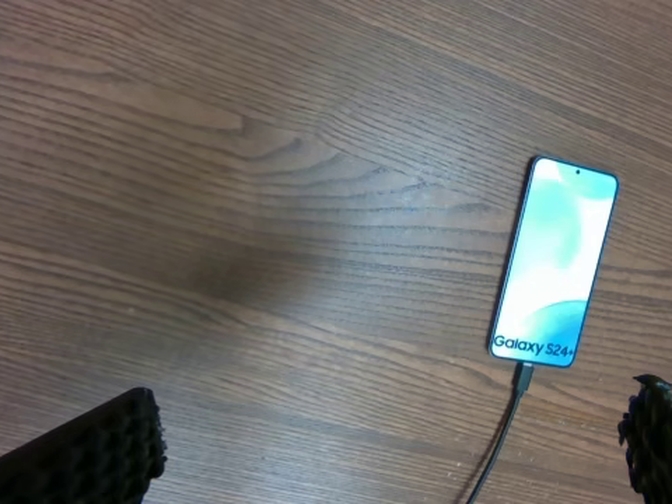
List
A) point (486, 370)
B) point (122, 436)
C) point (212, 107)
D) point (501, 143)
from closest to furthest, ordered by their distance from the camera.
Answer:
point (122, 436) < point (212, 107) < point (501, 143) < point (486, 370)

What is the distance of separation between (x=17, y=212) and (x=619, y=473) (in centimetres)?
50.7

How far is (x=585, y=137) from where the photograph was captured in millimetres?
334

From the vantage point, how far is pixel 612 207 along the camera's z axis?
13.06 inches

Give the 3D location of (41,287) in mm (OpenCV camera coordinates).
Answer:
(-190, 23, 313)

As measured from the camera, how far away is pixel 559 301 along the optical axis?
336mm

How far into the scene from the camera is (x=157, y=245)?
0.32 m

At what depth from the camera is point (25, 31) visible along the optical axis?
0.29 metres

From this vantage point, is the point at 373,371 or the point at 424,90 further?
the point at 373,371

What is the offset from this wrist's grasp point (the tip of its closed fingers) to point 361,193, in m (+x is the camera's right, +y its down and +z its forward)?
(0.011, -0.075, 0.229)

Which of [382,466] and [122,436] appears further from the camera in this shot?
[382,466]

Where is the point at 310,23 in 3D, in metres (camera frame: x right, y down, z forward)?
(-0.017, -0.153, 0.307)

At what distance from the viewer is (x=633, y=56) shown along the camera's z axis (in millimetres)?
330

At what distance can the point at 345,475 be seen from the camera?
349mm

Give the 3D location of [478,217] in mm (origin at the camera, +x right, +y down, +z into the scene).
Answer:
(107, -26, 334)

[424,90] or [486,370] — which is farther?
[486,370]

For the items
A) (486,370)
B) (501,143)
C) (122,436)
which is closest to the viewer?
(122,436)

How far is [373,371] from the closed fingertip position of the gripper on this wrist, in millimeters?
253

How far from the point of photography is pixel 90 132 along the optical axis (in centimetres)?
30.4

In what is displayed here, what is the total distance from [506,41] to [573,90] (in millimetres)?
65

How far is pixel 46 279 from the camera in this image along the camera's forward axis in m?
0.31

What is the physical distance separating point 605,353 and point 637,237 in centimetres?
10.0

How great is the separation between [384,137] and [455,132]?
0.05 meters

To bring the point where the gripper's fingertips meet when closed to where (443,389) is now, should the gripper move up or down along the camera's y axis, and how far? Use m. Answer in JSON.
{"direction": "down", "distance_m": 0.074}

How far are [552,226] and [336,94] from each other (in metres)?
0.18

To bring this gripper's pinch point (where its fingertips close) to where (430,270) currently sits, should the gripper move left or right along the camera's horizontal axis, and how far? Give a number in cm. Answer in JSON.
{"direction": "right", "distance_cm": 6.3}

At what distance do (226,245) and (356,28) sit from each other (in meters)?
0.17
